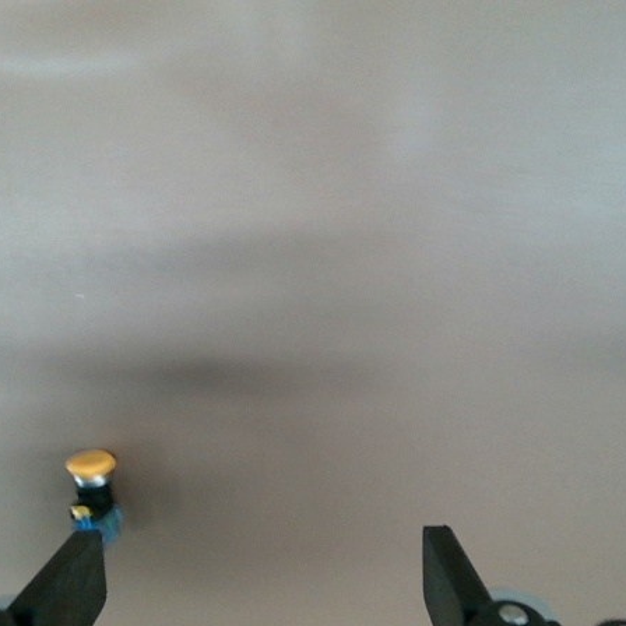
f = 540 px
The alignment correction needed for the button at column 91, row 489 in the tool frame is 17.0 centimetres to the left and 11.0 centimetres down.
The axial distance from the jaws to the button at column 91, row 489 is 30.3 centimetres.
